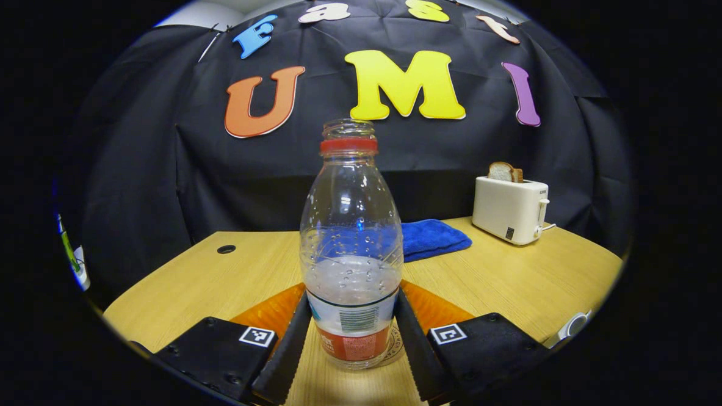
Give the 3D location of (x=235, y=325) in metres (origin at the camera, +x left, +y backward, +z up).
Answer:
(0.057, -0.059, -0.064)

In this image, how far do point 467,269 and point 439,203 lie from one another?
0.269 meters

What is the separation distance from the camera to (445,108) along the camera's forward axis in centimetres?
45.2

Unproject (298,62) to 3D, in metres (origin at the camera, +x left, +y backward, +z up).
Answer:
(0.194, -0.441, 0.507)

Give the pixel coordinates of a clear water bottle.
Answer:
(351,224)

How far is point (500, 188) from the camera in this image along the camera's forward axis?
0.374 meters

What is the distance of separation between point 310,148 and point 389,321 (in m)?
0.473

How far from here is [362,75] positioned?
431 mm

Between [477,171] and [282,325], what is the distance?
23.28 inches

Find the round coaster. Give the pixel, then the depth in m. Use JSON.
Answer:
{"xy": [396, 346], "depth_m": 0.140}

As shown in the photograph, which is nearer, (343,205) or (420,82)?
(343,205)

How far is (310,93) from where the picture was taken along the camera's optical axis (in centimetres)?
45.4

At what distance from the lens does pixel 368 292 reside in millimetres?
87

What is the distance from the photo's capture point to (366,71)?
1.405ft

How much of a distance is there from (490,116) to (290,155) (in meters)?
0.617

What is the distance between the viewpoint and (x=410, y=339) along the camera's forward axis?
0.234 ft

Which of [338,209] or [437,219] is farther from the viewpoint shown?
[437,219]

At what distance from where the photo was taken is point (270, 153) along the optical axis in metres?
0.482

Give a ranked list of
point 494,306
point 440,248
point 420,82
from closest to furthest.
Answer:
point 494,306 → point 440,248 → point 420,82
